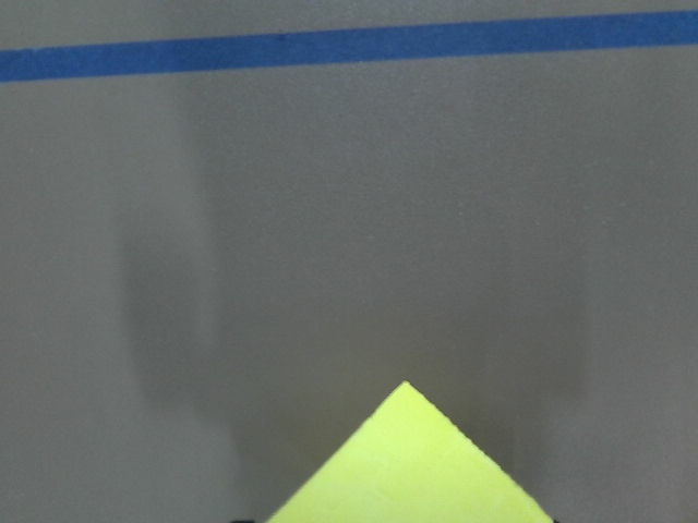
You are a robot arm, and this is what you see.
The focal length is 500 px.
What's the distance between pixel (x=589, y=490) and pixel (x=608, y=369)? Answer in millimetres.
About 42 millimetres.
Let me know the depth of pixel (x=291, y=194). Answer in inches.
It's about 6.2 inches away.
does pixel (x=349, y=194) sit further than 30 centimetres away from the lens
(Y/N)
N.
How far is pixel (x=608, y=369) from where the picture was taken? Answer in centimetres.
16.4 centimetres from the camera.
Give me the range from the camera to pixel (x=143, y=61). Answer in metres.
It's about 0.157 metres away.
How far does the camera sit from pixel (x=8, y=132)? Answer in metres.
It's 0.161 metres away.
